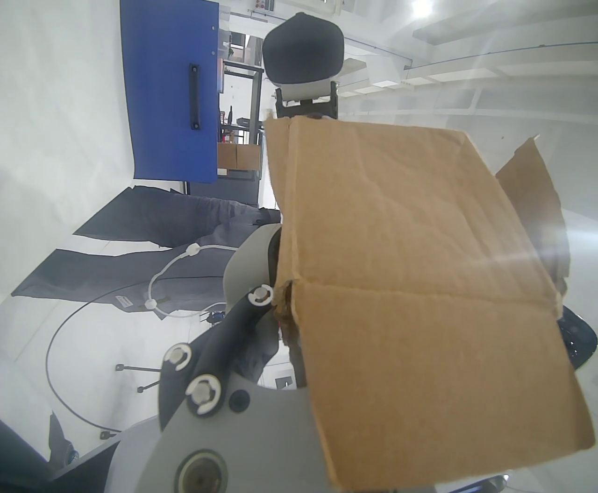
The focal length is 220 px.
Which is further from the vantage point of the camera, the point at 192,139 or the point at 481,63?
the point at 481,63

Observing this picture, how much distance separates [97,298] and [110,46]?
634mm

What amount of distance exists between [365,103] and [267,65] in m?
8.381

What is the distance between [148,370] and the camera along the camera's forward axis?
7.103ft

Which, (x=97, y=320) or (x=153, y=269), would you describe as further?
(x=97, y=320)

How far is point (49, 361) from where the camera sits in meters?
1.022

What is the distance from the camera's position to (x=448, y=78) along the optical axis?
5.351 meters

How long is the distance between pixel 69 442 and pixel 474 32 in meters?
8.092

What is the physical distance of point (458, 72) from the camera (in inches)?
194.85

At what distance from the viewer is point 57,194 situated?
0.815ft

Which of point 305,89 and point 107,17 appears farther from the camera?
point 107,17

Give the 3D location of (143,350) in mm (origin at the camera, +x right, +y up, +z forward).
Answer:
(-1489, -1052, 2198)

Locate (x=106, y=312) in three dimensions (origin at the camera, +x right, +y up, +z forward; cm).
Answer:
(-141.2, -50.3, 165.3)

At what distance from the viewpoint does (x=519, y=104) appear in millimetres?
4521

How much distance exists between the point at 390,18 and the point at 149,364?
844.8 cm

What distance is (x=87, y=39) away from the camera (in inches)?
10.85

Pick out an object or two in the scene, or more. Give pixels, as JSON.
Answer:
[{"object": "carton", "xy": [410, 280]}]

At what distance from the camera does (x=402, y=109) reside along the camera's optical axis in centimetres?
640.7
